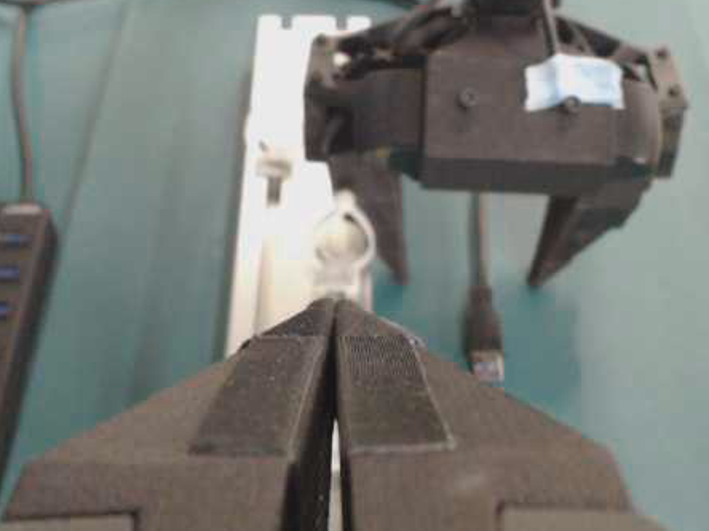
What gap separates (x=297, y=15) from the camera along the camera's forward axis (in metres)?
0.596

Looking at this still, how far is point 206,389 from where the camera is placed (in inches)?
4.27

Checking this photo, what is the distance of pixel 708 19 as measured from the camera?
0.606 meters

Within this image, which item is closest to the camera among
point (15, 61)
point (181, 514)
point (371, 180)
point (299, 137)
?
point (181, 514)

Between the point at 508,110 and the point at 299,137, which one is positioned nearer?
the point at 508,110

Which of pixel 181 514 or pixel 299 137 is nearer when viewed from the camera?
pixel 181 514

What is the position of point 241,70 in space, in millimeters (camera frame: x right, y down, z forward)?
(-62, -108, 565)

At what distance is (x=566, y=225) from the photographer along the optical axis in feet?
1.353

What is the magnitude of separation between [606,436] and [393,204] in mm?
132

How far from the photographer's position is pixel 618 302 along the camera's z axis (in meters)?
0.470

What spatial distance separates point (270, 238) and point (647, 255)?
181 mm

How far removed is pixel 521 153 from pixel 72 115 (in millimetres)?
301

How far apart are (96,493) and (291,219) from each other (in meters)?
0.391

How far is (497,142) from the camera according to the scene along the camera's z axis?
0.326m

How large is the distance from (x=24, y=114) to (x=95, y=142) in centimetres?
4.7

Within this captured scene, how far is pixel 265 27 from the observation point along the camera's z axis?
22.12 inches

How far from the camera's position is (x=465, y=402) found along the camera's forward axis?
0.338 feet

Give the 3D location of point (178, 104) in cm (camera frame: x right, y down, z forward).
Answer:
(-9.5, -8.7, 54.8)

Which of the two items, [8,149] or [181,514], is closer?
[181,514]

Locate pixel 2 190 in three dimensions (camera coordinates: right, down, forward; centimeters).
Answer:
(-17.6, -3.8, 51.0)

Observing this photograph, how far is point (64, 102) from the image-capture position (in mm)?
549

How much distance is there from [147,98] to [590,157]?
0.297m

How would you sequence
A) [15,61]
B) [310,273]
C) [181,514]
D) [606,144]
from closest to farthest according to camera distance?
[181,514] < [606,144] < [310,273] < [15,61]
